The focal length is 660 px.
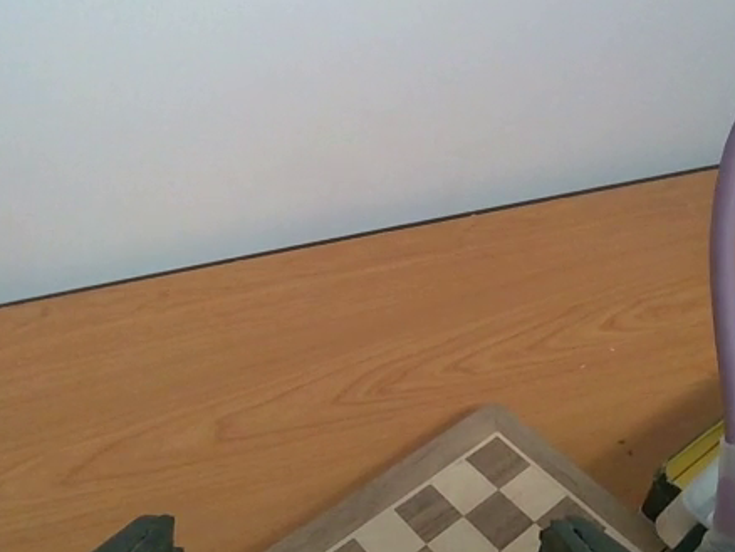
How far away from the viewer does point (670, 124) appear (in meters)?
0.756

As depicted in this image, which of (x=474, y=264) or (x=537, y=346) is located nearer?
(x=537, y=346)

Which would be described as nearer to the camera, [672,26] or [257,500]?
[257,500]

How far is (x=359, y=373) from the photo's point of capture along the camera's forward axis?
51.4cm

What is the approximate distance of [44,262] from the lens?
0.587m

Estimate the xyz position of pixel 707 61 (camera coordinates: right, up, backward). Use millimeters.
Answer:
(362, 228, -718)

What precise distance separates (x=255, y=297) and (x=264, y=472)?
0.186 meters

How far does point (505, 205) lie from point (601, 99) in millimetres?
144

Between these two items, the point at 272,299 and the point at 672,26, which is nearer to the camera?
the point at 272,299

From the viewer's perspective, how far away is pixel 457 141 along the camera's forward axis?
667 mm

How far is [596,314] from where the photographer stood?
574mm

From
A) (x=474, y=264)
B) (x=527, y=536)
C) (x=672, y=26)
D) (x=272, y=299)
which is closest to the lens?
(x=527, y=536)

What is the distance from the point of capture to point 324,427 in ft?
1.542

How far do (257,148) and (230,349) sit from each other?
18.6 centimetres

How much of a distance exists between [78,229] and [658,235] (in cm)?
55.8

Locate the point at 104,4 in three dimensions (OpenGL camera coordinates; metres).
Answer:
(-0.192, 0.198, -0.485)

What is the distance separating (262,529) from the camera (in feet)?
1.328

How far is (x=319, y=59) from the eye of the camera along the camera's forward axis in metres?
0.568

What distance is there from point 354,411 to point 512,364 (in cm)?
13.5

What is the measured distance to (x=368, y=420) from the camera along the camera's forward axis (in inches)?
18.76

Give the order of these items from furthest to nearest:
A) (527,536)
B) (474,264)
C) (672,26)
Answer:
(672,26)
(474,264)
(527,536)

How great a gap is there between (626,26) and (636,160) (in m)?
0.169

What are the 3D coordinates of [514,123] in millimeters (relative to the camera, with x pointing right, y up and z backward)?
(148, 154, -678)
